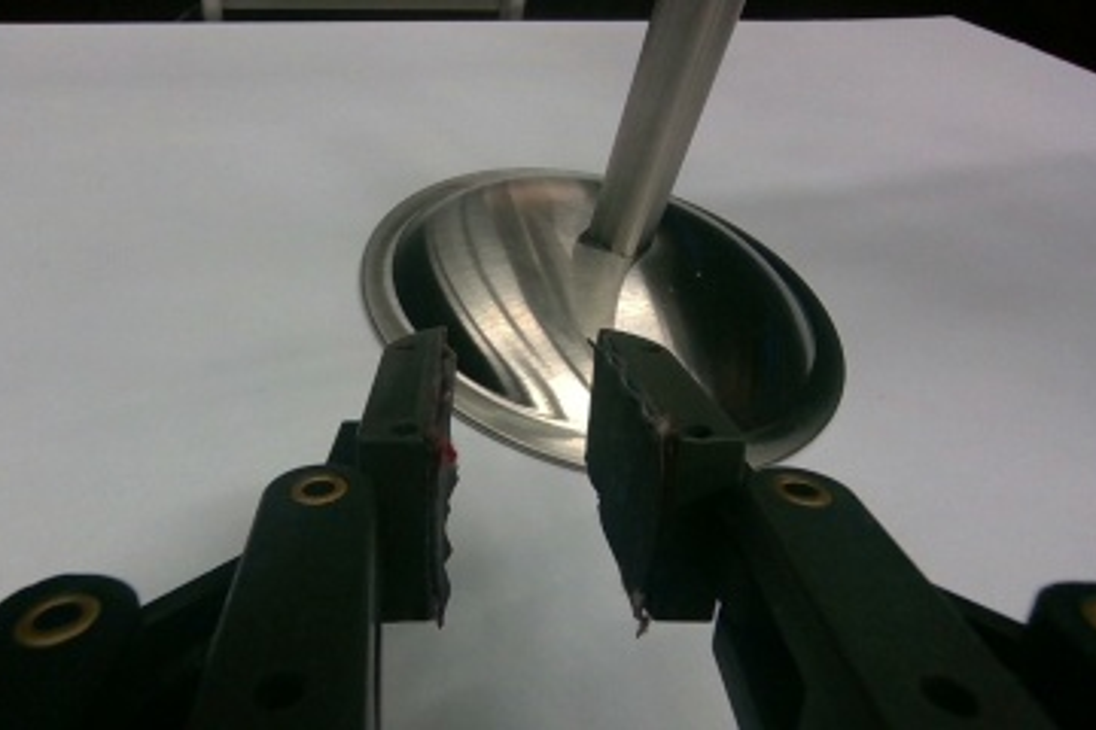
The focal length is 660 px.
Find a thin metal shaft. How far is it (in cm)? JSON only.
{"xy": [677, 101], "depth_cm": 15.9}
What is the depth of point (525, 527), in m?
0.142
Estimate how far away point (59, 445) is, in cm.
14.2
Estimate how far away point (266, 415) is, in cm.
15.5
